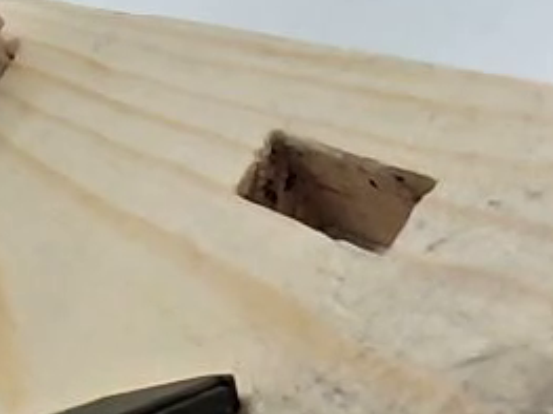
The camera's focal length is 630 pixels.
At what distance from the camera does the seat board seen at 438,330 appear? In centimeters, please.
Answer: Approx. 8.7 centimeters
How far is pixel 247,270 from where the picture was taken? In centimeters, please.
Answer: Approx. 11.4 centimeters
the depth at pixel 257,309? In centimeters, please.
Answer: Approx. 10.8 centimeters
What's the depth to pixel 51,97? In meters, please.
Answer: Approx. 0.188 meters
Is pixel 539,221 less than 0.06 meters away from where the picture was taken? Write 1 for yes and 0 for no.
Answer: 0
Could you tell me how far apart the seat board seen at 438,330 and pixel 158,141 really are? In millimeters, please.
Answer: Approx. 84 millimeters
